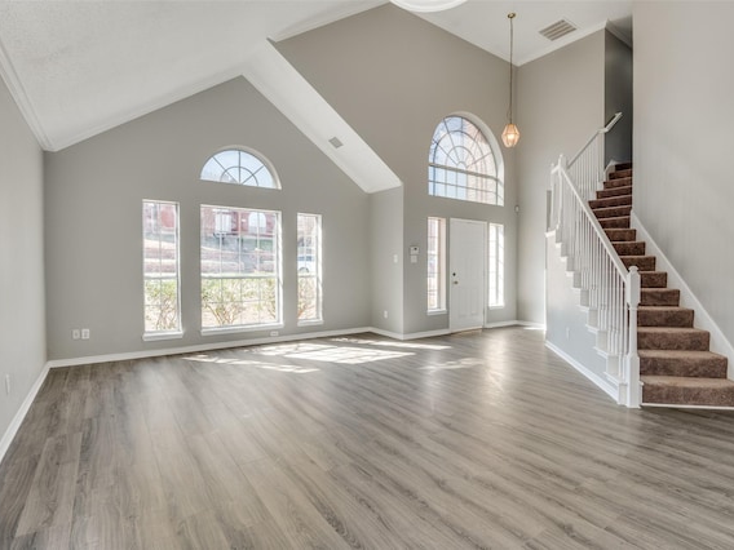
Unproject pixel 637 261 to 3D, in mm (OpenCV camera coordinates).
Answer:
(3388, -170, 4840)

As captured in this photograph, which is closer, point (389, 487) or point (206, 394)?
point (389, 487)

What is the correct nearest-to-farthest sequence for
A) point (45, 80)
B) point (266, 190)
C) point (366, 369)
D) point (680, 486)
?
point (680, 486) → point (45, 80) → point (366, 369) → point (266, 190)

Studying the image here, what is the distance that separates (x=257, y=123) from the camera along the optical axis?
626cm

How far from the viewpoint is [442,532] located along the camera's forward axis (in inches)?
73.5

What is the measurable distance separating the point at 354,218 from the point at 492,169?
3.35m

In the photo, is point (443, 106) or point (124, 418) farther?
point (443, 106)

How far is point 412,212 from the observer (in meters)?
6.84

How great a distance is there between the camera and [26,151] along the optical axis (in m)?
3.86

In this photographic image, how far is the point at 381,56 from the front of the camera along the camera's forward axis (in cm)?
646

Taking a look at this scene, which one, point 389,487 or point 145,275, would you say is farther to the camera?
point 145,275

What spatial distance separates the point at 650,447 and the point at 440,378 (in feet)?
6.80

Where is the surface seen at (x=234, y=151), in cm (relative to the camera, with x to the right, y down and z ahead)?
(-205, -191, 619)

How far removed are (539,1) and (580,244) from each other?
178 inches

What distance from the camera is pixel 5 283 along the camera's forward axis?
118 inches

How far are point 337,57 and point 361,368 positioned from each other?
4.59 m

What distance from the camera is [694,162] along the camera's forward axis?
4.14m

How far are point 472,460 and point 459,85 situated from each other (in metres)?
7.03

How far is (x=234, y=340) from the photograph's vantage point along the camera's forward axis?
615 centimetres

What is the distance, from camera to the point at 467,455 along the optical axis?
2.63m

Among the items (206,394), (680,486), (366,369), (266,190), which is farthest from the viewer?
(266,190)

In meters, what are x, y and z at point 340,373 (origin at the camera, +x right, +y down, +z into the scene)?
(-0.31, 1.16, 4.65)

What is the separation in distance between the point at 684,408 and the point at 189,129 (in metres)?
6.65
